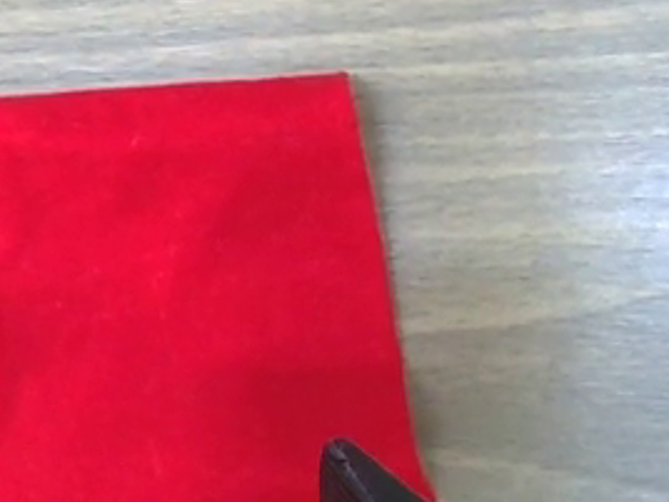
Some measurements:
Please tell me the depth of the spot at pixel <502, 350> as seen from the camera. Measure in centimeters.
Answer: Roughly 21.0 cm from the viewpoint.
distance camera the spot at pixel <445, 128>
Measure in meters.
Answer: I'd estimate 0.211 m.
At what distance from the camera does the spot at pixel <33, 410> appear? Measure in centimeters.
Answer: The camera is 22.3 cm from the spot at pixel <33, 410>.
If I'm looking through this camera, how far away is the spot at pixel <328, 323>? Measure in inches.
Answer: Depth: 8.4 in.
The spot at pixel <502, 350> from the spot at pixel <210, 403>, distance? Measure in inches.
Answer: approx 2.5 in
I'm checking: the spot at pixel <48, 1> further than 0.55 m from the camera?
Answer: no
